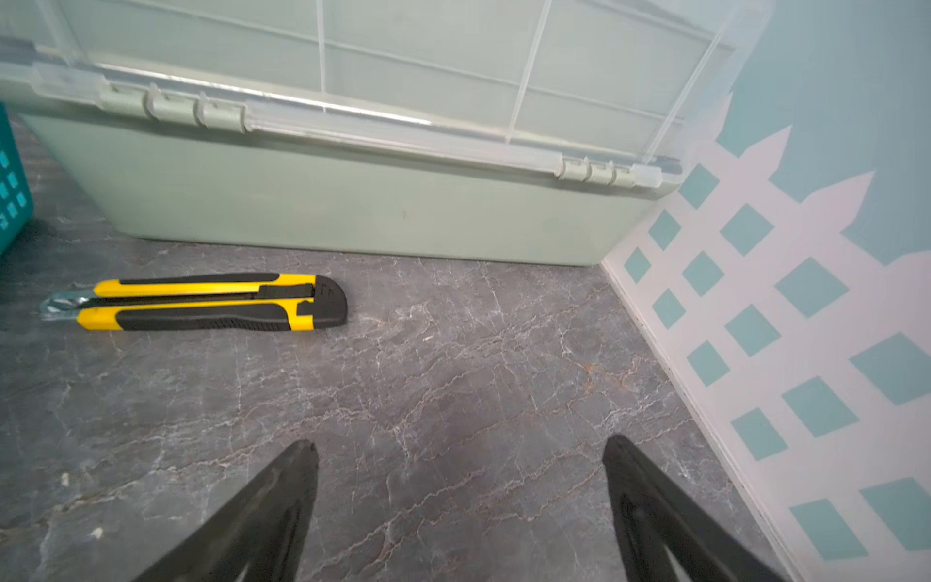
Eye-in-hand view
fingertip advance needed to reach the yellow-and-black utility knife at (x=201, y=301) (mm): 113
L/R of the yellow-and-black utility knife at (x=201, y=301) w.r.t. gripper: left
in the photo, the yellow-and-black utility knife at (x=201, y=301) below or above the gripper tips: above
